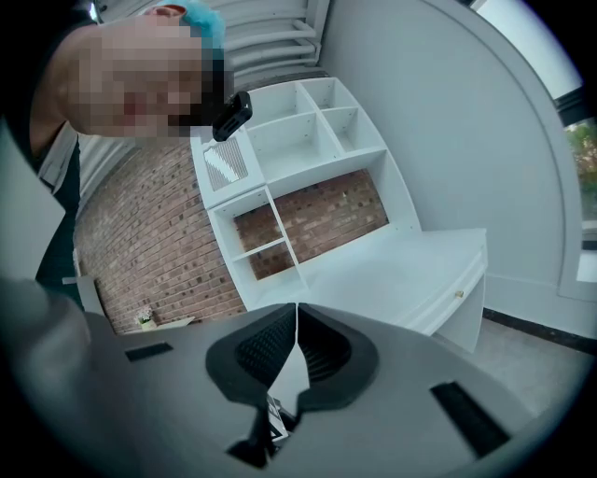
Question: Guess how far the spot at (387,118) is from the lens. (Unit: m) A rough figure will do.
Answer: 0.73 m.

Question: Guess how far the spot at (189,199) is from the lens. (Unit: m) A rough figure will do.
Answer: 0.84 m.

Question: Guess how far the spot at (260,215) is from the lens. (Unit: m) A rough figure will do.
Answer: 0.88 m.

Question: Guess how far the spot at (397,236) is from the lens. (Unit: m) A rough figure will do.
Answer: 0.77 m.

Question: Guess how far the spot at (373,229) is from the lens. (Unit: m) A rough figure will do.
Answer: 0.94 m.

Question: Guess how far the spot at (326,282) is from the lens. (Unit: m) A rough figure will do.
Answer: 0.61 m.

